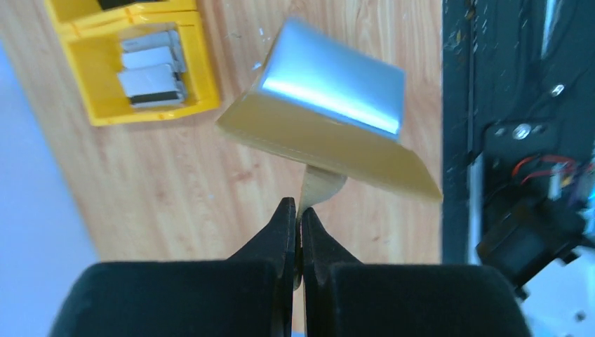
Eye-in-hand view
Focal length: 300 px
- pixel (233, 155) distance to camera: 466 millimetres
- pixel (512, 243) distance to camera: 258 millimetres
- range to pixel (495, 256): 268 millimetres
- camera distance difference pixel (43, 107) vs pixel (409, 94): 190 millimetres
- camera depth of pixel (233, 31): 393 millimetres
